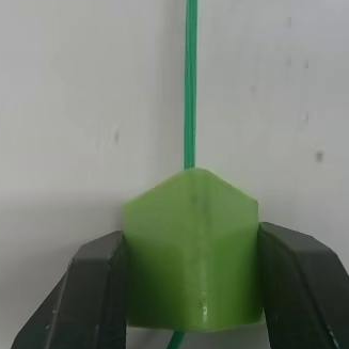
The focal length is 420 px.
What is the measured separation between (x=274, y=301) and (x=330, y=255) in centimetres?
1.5

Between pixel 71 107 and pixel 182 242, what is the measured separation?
4.8 centimetres

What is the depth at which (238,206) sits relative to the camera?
0.307 ft

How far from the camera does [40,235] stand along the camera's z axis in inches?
4.02

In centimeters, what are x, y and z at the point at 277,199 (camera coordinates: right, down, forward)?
(2.6, 0.6, 10.6)

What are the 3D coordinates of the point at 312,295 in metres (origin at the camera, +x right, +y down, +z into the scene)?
(0.022, 0.019, 0.067)

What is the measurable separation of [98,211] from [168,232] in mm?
24

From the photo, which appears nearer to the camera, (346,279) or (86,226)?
(346,279)

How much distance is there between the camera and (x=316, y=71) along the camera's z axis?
0.112 m

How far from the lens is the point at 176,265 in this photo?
8.4 centimetres

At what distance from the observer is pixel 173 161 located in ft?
0.346

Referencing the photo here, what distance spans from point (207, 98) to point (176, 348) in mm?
61

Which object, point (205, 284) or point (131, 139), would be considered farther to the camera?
point (131, 139)

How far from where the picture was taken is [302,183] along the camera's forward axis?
4.23 inches

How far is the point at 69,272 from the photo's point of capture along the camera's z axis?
0.233 feet

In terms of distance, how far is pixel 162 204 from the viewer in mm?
90
